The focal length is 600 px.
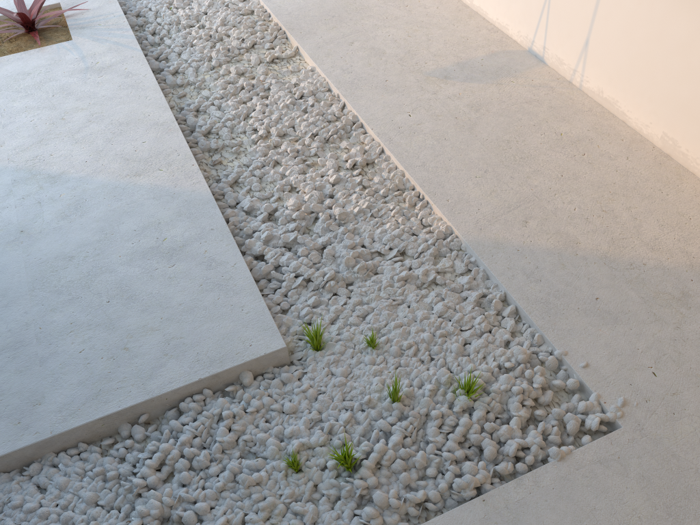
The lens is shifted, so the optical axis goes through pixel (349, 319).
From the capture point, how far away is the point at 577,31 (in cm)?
291

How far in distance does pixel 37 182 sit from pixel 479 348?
2027 mm

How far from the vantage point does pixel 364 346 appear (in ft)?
6.89

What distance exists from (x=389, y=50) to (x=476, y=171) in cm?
115

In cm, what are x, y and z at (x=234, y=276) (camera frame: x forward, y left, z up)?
(224, 43, 16)

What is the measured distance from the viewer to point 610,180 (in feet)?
8.47

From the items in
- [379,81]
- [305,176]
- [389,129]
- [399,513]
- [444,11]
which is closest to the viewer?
[399,513]

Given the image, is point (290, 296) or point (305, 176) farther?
point (305, 176)

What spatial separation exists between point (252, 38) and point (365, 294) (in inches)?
83.9

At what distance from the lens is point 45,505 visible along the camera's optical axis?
70.3 inches

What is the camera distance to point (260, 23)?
12.0 ft

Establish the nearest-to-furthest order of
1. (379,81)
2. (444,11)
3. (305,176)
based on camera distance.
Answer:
(305,176)
(379,81)
(444,11)

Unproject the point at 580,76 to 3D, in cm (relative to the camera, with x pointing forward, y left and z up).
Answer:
(300, -114, 121)

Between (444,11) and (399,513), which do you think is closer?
(399,513)

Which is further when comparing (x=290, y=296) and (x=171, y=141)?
(x=171, y=141)

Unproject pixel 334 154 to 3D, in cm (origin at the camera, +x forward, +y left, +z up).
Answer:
(283, 7, 77)

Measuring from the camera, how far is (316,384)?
201 centimetres

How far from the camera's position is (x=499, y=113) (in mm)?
2931

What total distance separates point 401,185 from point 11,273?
1.62m

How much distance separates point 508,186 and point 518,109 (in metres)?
0.60

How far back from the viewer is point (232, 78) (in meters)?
3.28

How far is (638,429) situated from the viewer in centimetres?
184

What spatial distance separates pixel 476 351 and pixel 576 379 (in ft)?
1.10
